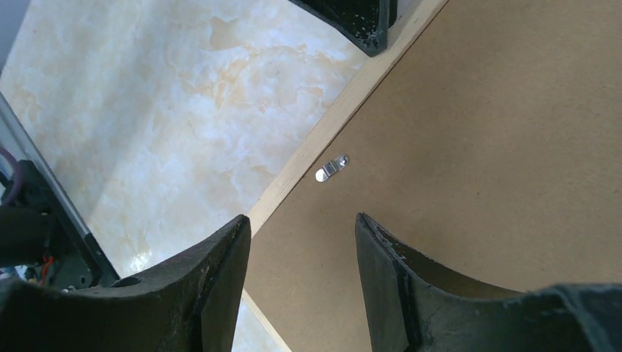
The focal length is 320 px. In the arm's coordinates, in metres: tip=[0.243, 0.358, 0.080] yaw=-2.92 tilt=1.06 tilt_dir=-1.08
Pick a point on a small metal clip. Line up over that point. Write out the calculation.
Small metal clip: pixel (339, 161)
Going straight down, the gripper lands at: (337, 221)
Error right in the image ≈ 0.003 m
Error up in the image ≈ 0.035 m
Image right, in the arm's axes = (cos(yaw), sin(yaw)) = (cos(-2.92), sin(-2.92)) = (-0.976, -0.220)
Image up, in the arm's axes = (-sin(yaw), cos(yaw)) = (0.220, -0.976)
Move = error right × image right + error up × image up = 0.003 × (-0.976, -0.220) + 0.035 × (0.220, -0.976) = (0.005, -0.035) m
Goal = tip + move = (0.243, 0.358) + (0.005, -0.035) = (0.248, 0.323) m
Length of the move = √(0.005² + (-0.035)²) = 0.035 m
Lined up to begin with (within 0.02 m)? 0.035 ≥ 0.02, so no
